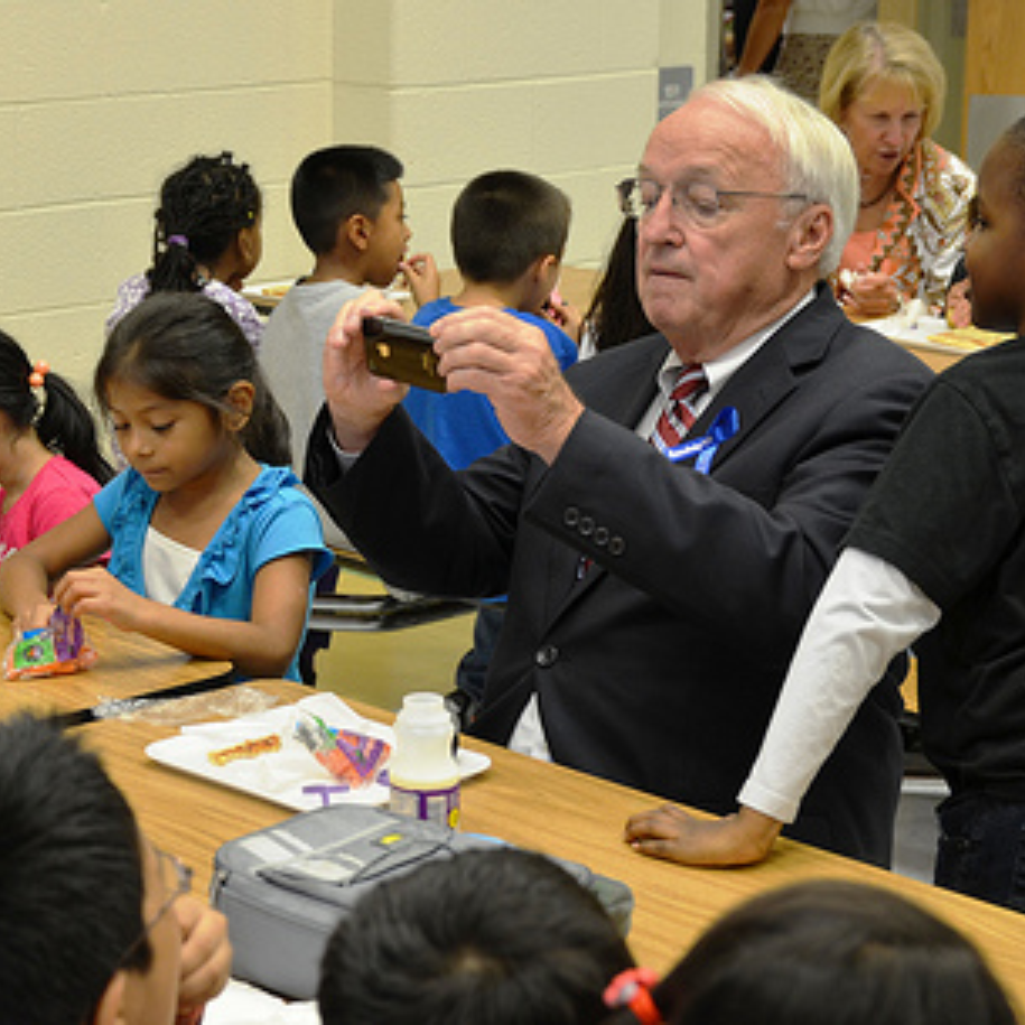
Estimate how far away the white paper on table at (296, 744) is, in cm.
202.9
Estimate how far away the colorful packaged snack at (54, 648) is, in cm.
237.7
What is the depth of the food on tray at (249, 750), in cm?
205.5
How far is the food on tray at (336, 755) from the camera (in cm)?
199.2
